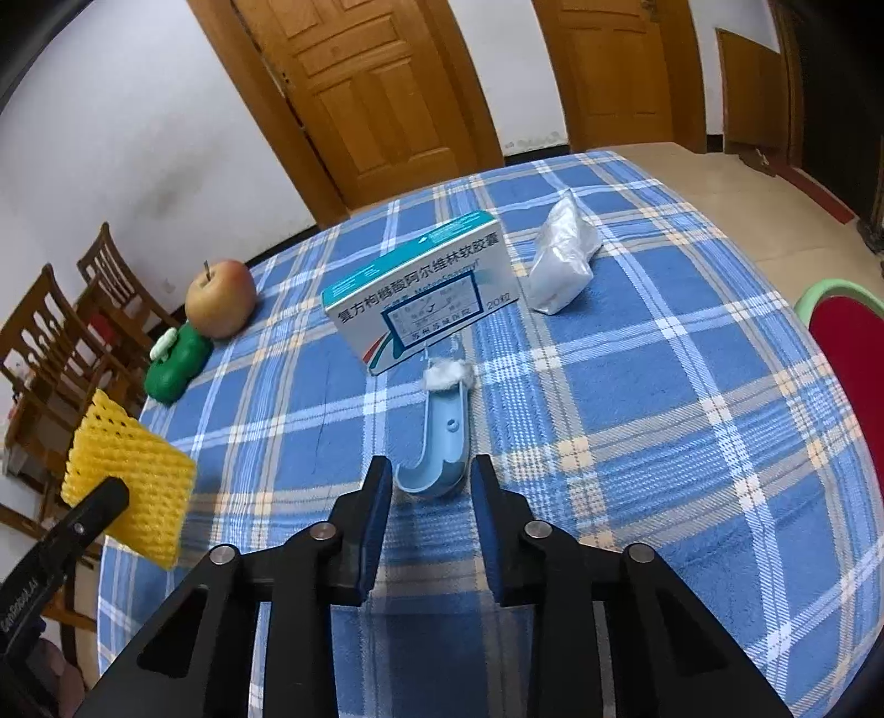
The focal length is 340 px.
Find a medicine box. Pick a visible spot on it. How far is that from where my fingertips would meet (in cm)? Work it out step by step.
Where the fingertips would meet: pixel (437, 472), depth ≈ 12.9 cm
Medicine box: pixel (423, 290), depth ≈ 15.3 cm
Ahead = object depth - fingertip depth = 15.3 - 12.9 = 2.4 cm
Right of the fingertips ≈ -0.6 cm
Down from the fingertips ≈ -7.6 cm
Distance = √(ahead² + right² + down²) = √(2.4² + (-0.6)² + (-7.6)²) = 8.0 cm
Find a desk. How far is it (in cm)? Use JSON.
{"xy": [691, 387], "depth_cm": 11.5}
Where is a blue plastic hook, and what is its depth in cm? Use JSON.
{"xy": [437, 448], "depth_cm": 13.1}
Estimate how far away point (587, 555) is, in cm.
7.0
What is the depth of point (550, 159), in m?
0.28
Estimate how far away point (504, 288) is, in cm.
16.8
